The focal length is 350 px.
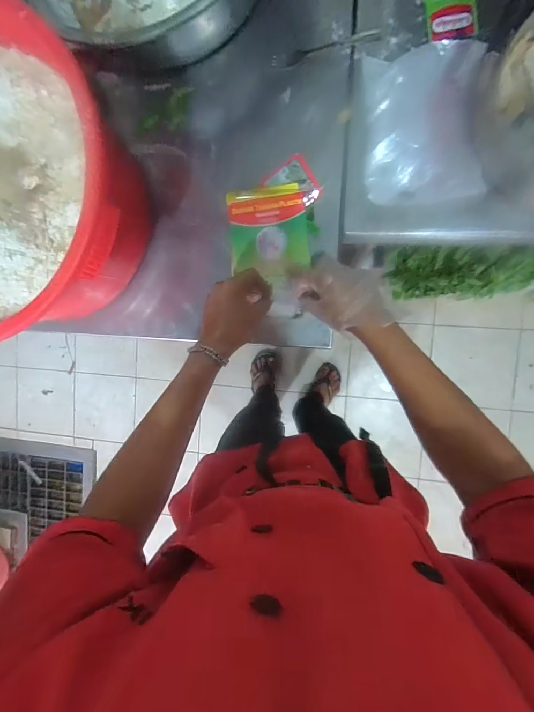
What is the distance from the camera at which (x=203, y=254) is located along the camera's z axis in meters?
0.61

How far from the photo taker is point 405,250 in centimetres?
94.8

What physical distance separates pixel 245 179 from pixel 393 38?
0.29m

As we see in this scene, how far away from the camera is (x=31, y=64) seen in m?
0.46

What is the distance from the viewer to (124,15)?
55.5cm

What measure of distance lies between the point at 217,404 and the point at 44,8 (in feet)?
3.55

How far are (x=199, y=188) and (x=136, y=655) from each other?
0.61 meters

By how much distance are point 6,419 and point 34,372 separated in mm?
272

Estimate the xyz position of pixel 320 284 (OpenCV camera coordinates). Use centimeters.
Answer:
(7.7, -10.4, 50.6)

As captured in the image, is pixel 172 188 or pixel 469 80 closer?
pixel 469 80

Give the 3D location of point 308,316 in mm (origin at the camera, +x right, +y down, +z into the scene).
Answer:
(67, -65, 566)

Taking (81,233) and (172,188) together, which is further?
(172,188)

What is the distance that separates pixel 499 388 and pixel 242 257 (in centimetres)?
118.8

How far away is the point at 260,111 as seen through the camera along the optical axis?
1.888ft

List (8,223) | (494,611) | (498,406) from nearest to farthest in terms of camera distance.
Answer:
(494,611), (8,223), (498,406)

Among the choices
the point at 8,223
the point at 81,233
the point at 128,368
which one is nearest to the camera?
the point at 81,233

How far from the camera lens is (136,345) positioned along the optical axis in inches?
59.56

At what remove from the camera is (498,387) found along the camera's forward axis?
1.29m

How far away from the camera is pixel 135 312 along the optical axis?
2.031 ft

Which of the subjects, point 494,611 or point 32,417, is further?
point 32,417

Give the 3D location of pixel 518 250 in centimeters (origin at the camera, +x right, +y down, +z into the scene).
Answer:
(62.9, -26.4, 87.4)

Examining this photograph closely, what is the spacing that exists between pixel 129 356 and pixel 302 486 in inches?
50.61

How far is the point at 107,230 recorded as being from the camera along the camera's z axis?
0.43 m
